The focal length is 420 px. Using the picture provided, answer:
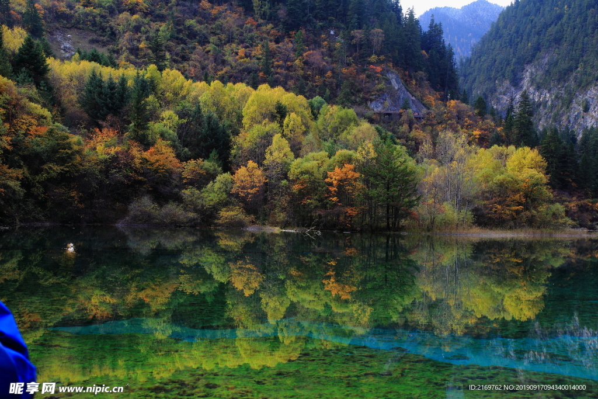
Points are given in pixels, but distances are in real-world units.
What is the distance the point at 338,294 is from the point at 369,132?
159 ft

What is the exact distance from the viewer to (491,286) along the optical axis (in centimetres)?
1852

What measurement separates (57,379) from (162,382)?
190cm

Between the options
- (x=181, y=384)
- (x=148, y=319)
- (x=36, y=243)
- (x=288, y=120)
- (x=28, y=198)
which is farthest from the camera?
(x=288, y=120)

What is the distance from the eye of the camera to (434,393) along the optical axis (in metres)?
7.71

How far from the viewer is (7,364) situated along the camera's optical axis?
72.9 inches

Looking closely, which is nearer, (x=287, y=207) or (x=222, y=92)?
(x=287, y=207)

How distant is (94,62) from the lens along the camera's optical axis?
65.8m

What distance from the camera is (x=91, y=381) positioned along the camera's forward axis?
7.72m

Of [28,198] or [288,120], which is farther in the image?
[288,120]

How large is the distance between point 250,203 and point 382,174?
52.0ft

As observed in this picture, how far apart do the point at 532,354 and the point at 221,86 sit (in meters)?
66.1

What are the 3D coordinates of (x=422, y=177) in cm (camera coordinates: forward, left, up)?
(5147, -1512, 265)

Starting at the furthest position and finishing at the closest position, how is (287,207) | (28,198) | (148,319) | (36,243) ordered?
(287,207), (28,198), (36,243), (148,319)

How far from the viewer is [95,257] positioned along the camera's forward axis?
2281 centimetres

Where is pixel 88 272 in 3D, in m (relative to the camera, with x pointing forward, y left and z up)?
(18.58, 9.30, -3.23)

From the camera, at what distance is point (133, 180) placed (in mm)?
48531

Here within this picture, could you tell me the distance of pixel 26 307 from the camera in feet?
40.7

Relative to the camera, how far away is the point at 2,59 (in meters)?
46.6

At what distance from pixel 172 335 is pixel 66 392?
3.42m

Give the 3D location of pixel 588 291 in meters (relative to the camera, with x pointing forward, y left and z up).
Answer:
(17.91, -12.32, -3.90)

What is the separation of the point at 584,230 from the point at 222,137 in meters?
52.4

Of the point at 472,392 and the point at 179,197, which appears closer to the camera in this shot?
the point at 472,392
